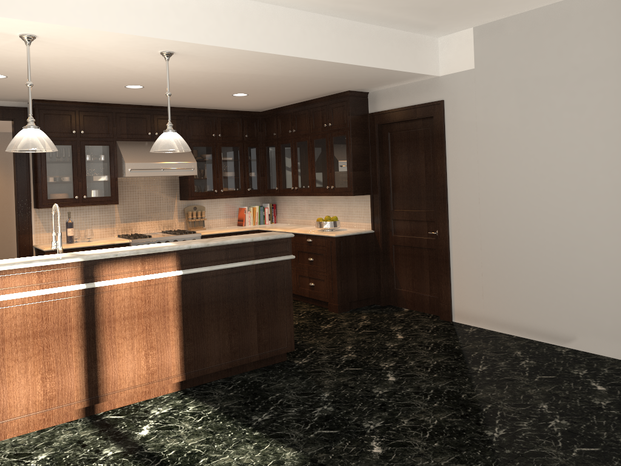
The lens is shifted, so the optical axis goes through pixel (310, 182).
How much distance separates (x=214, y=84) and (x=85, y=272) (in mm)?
2672

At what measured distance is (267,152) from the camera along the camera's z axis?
25.8ft

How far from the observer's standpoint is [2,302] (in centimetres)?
326

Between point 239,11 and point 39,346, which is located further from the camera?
point 239,11

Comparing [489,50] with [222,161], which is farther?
[222,161]

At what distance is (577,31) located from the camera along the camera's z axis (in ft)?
14.8

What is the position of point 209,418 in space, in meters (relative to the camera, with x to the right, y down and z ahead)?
(-0.66, 1.55, 3.52)

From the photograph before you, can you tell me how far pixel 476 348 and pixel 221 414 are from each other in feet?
7.76

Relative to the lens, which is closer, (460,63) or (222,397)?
(222,397)

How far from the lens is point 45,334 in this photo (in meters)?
3.41

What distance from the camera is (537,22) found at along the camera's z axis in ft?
15.7

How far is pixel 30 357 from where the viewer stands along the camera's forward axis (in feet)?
11.0

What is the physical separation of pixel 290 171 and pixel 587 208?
393 cm

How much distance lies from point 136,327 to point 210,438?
0.97 m

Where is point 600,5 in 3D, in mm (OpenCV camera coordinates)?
(2356, -1433, 4347)

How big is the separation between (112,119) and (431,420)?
5122mm

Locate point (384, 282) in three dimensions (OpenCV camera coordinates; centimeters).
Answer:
(89, 120, 645)

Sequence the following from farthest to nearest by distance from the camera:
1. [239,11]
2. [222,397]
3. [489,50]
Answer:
[489,50], [239,11], [222,397]

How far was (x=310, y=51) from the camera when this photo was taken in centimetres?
464

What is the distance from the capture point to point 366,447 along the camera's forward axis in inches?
120

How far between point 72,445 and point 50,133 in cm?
401

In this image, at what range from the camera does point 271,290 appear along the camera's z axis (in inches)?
175

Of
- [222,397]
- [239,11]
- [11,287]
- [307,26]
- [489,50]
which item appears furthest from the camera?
[489,50]
